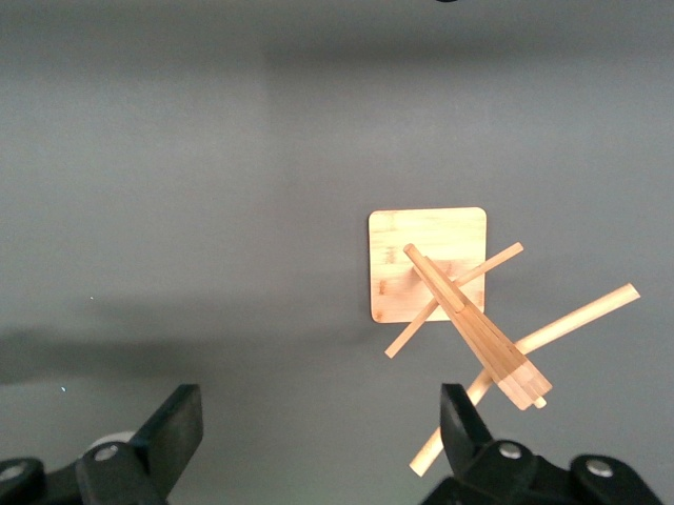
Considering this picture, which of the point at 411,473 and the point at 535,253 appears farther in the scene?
the point at 411,473

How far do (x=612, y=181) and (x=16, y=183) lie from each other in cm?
83.5

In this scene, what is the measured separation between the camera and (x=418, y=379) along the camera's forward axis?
61.7 cm

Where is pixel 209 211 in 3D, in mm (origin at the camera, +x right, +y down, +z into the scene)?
(-184, -59, 573)

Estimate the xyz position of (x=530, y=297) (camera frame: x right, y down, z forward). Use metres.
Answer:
(0.279, 0.063, 0.595)

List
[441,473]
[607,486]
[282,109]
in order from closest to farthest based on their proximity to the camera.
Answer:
[607,486] → [282,109] → [441,473]

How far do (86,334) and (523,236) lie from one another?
0.658 m

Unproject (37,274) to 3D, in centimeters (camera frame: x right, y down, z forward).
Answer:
(-44.2, 2.9, 58.9)

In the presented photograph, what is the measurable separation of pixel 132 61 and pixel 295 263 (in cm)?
34.8

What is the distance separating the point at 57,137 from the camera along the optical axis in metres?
0.555

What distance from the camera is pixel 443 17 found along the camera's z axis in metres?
0.527

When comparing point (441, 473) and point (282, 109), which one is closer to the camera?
point (282, 109)

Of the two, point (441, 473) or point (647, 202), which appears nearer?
point (647, 202)

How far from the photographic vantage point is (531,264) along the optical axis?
0.586 metres

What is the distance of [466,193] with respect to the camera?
56.7cm

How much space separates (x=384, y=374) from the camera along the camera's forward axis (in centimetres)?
61.6

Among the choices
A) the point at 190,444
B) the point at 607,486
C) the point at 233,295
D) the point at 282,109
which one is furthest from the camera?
the point at 233,295

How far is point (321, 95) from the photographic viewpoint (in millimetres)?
545

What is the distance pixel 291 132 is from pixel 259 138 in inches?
1.74

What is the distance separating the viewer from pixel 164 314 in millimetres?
600

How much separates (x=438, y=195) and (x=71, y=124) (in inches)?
20.25

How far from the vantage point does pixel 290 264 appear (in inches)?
23.06

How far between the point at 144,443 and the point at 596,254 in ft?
2.082
